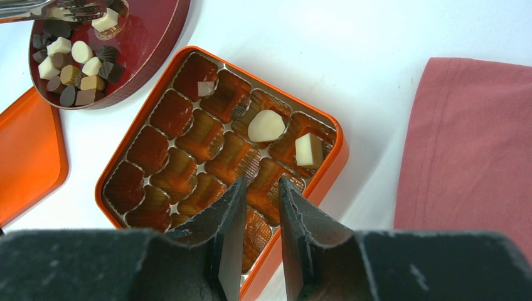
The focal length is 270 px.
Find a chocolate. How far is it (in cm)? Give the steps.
Pixel: (111, 70)
Edges: (101, 67), (120, 76)
Size in the image = √((120 − 101)² + (76 − 67)²) = 21 px
Real size ≈ 2.7 cm
Depth = focal length × real size ÷ size in the image = 270 × 2.7 ÷ 21 = 34.7 cm
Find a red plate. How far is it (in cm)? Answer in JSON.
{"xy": [143, 37], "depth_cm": 37.1}
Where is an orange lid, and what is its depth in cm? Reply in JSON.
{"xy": [34, 163], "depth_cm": 39.9}
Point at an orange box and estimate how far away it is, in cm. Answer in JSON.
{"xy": [204, 152], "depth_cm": 27.7}
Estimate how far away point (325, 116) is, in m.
0.19
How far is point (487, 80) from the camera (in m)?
0.21
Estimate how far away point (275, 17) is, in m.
0.30
